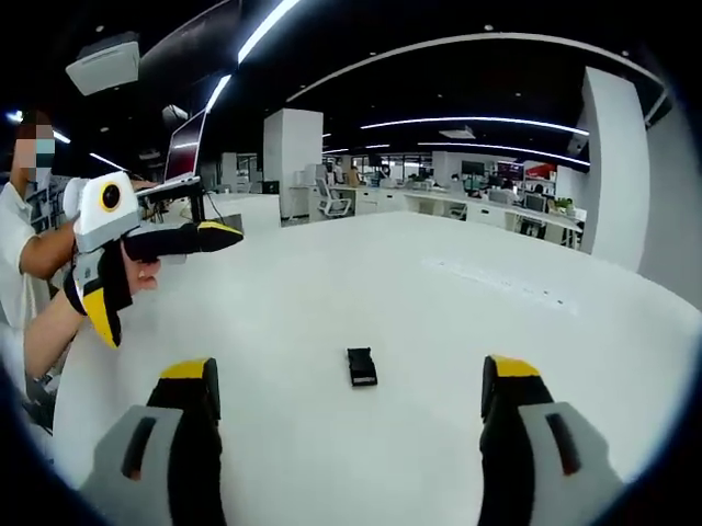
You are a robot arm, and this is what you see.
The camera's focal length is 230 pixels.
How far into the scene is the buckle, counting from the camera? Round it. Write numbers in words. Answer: seven inches
